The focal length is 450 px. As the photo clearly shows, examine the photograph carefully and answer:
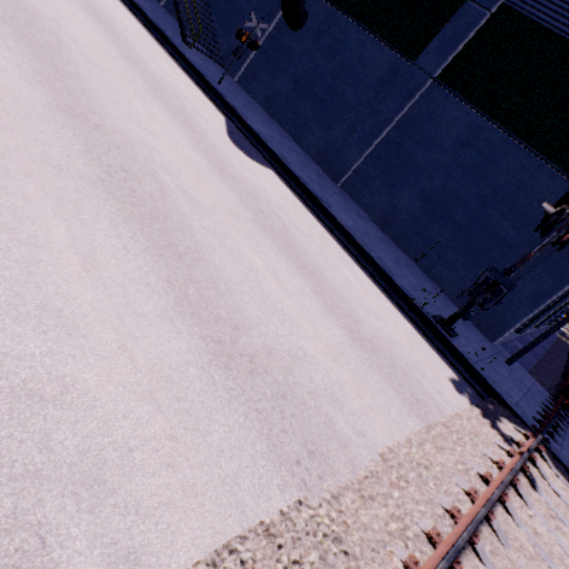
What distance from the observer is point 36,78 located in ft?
23.6

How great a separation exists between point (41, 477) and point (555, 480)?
32.3 feet

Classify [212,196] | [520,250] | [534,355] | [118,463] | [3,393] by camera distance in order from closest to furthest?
[3,393], [118,463], [212,196], [520,250], [534,355]

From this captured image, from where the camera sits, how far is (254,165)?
12896 mm

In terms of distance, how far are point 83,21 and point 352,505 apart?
13439mm

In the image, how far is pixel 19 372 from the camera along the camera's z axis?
128 inches

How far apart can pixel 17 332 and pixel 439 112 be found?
16.4 meters

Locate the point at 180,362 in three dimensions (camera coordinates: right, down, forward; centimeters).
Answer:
(-108, 80, 460)

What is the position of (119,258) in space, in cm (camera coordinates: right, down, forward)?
(-195, -31, 516)

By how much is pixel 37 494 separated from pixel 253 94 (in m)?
20.9

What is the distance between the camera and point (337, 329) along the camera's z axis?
8.07 metres

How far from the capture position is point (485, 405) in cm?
1042

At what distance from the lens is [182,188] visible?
26.3 feet

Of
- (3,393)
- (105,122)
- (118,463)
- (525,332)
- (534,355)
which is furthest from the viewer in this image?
(525,332)

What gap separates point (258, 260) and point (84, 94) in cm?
456

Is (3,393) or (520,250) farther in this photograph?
(520,250)

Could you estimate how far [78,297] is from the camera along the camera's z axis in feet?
13.9

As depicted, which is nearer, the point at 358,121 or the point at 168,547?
the point at 168,547

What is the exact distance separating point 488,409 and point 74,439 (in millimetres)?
9322

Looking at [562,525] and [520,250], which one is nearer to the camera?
[562,525]

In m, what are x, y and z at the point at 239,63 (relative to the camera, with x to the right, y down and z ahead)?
(-2.23, -10.52, 21.22)

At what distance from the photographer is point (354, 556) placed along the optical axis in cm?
419

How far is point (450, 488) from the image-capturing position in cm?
631
